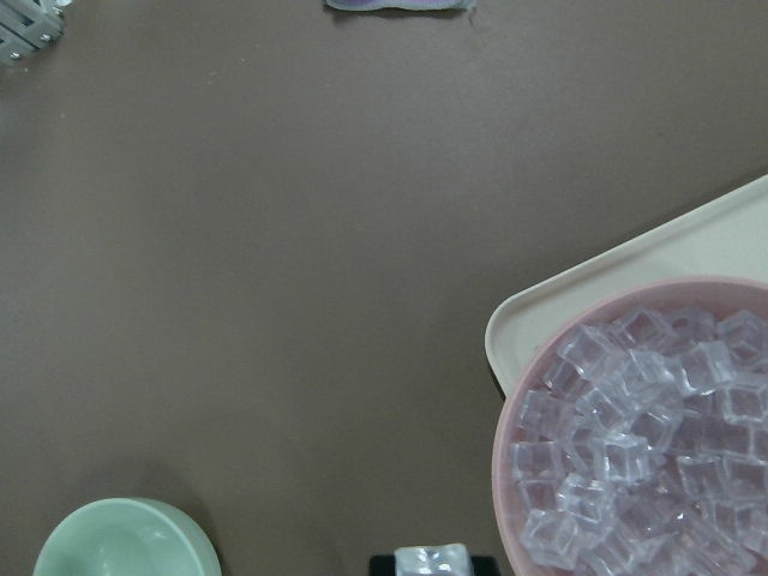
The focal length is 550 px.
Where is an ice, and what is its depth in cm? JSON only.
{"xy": [550, 537], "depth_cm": 28.3}
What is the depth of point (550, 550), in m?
0.28
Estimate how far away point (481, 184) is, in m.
0.40
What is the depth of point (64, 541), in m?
0.38
